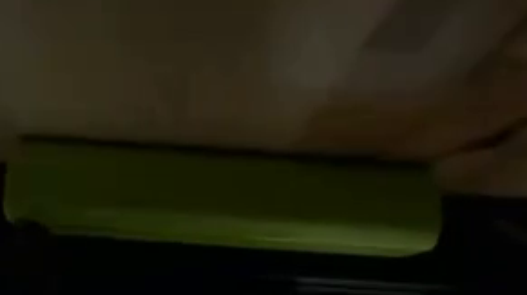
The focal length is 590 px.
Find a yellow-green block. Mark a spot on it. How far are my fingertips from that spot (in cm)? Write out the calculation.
Where the fingertips would meet: pixel (260, 245), depth: about 11.0 cm
Yellow-green block: pixel (221, 196), depth: about 10.5 cm
Forward = object depth - fingertip depth = 10.5 - 11.0 = -0.5 cm
Right of the fingertips: about -0.7 cm
Down from the fingertips: about -1.0 cm
Total distance = sqrt(forward^2 + right^2 + down^2) = sqrt((-0.5)^2 + (-0.7)^2 + (-1.0)^2) = 1.3 cm
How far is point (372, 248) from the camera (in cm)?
10.9
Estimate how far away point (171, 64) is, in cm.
7.2
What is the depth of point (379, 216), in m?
0.107
